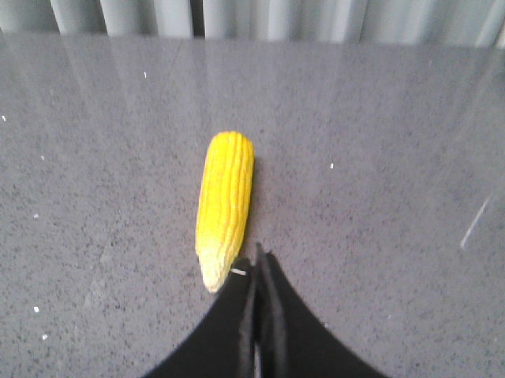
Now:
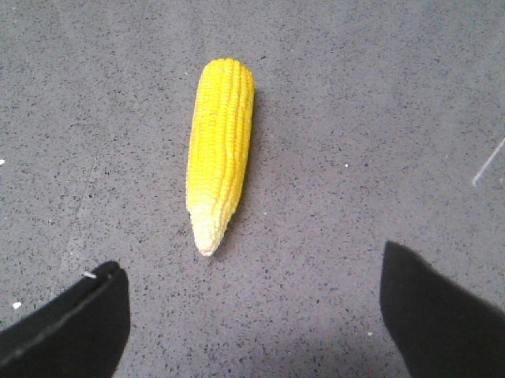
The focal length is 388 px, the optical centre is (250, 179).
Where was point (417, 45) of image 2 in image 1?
[392, 121]
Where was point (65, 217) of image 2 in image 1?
[90, 262]
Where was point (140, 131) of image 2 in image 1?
[156, 191]
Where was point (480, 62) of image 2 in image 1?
[446, 135]
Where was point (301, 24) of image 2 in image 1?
[293, 105]
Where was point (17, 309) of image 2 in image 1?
[45, 340]
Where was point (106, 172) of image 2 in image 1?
[126, 224]
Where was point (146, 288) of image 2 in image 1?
[159, 323]
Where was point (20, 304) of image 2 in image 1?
[46, 336]
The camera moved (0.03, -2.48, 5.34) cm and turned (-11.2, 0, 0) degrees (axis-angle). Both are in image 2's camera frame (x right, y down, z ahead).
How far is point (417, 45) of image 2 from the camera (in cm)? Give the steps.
Match in image 1: (392, 121)
Lens distortion: small
Corrected for the turn = (392, 121) rotated by (11.2, 0, 0) degrees = (399, 40)
Parallax in x = 399 - 417 = -18 px
Pixels from centre = 399 - 250 = 149 px
Depth = (focal length × move right - pixels from centre × move ahead) / parallax = (388 × 0.03 - 149 × 5.34) / (-18) = (11.64 - 795.66) / (-18) = -784.02 / (-18) = 43.6 cm
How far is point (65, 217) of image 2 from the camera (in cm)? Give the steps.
Match in image 1: (90, 262)
Lens distortion: small
Corrected for the turn = (90, 262) rotated by (11.2, 0, 0) degrees = (94, 185)
Parallax in y = 185 - 217 = -32 px
Pixels from centre = 185 - 179 = 6 px
Depth = (focal length × move down - pixels from centre × move ahead) / parallax = (388 × (-2.48) - 6 × 5.34) / (-32) = (-962.24 - 32.04) / (-32) = -994.28 / (-32) = 31.1 cm
